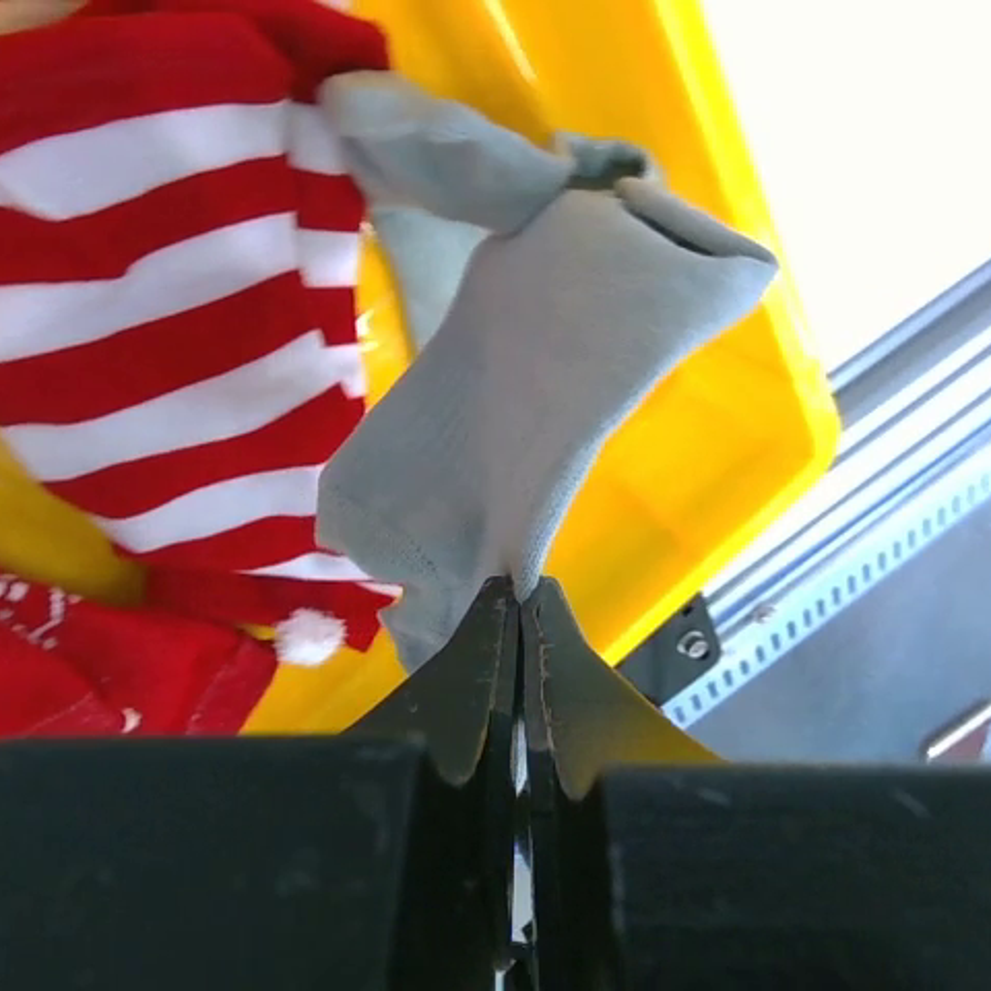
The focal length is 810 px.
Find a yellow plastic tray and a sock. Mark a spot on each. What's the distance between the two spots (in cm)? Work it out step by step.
Yellow plastic tray: at (733, 434), depth ≈ 28.0 cm
Sock: at (453, 484), depth ≈ 15.8 cm
Gap in the image plane ≈ 9.0 cm
Depth gap = 28.0 - 15.8 = 12.2 cm
Distance = √(gap in the image plane² + depth gap²) = √(9.0² + 12.2²) = 15.2 cm
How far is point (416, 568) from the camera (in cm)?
16.2
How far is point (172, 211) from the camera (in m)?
0.167
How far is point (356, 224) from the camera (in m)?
0.202
